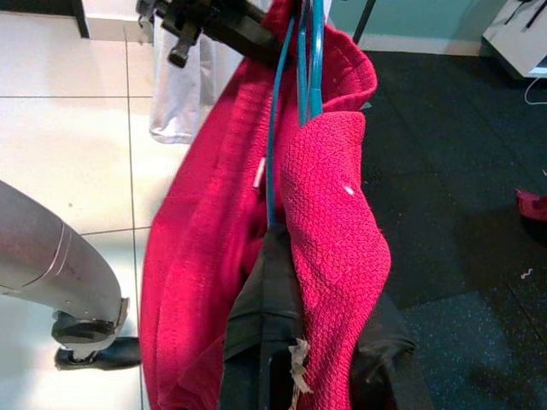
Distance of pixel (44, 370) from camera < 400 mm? No.
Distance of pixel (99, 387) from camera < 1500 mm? Yes.
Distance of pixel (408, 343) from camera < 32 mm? No.
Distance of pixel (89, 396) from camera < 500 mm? No.
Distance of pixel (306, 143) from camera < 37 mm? No.
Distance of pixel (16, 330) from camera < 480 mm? No.
